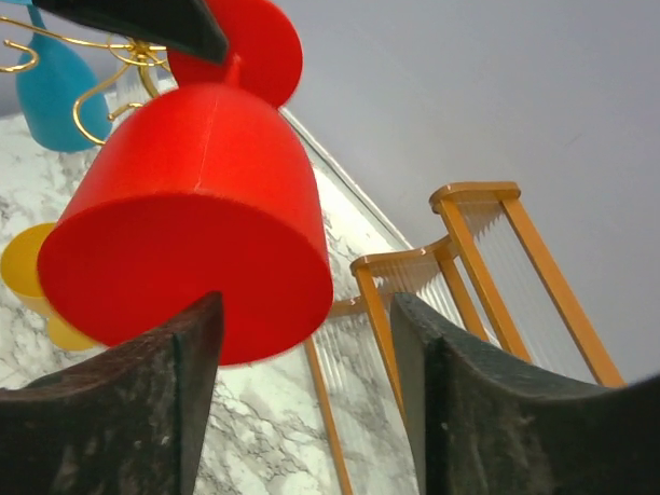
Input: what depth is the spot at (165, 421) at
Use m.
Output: 0.092
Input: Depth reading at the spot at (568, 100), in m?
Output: 0.492
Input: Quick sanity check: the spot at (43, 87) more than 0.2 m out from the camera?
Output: yes
